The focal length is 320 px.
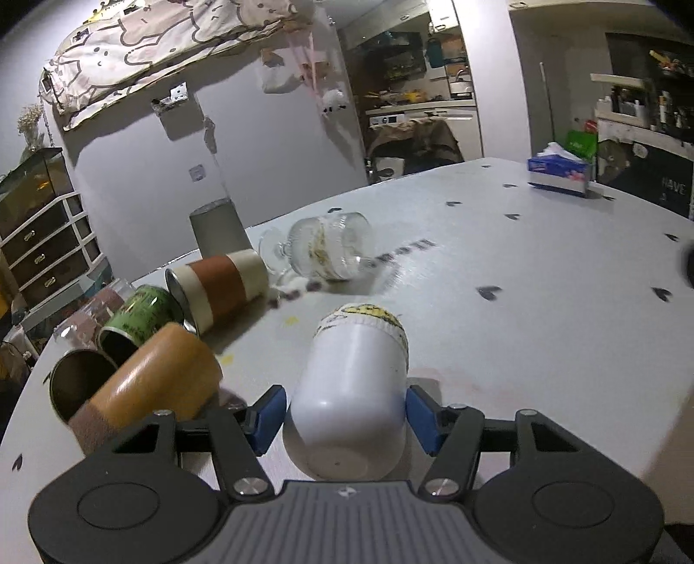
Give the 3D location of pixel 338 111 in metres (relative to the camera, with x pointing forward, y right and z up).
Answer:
(1.104, -0.029, 0.815)

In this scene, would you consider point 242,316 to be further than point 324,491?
Yes

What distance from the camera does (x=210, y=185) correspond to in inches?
42.39

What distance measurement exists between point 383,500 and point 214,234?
395mm

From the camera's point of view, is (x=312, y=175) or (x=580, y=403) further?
(x=312, y=175)

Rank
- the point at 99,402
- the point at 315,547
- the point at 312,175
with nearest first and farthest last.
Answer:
the point at 315,547, the point at 99,402, the point at 312,175

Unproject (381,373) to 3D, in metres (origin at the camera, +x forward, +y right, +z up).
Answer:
(0.134, 0.015, -0.024)

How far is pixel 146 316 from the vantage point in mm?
285

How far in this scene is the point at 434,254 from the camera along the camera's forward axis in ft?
1.229

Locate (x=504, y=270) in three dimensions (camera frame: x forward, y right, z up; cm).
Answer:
(31.6, 16.9, 4.9)

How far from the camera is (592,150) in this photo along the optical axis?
1305 millimetres

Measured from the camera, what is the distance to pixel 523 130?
1.444 meters

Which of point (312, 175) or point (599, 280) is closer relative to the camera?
point (599, 280)

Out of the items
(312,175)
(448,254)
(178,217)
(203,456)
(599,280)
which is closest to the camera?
(203,456)

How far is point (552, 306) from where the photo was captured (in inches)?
9.96

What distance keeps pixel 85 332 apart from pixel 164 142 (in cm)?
97.1

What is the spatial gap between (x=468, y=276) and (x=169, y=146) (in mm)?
1144

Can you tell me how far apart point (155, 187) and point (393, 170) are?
3.176 feet

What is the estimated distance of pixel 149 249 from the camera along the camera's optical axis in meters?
1.079

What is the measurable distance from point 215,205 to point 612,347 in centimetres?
45.5

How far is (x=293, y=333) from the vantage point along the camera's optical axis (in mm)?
309

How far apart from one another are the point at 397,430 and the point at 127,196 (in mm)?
1280

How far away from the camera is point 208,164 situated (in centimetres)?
103.4
